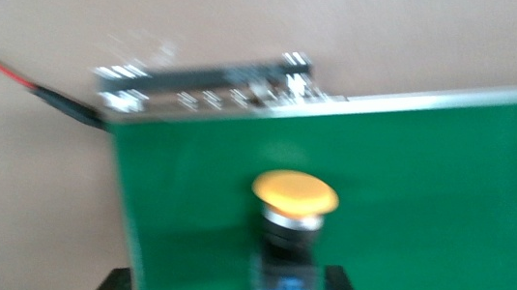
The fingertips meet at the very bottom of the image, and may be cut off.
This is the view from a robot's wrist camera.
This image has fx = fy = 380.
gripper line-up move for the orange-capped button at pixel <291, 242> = 3 cm to the right; 0 cm up.
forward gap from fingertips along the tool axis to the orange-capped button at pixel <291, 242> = 4 cm.
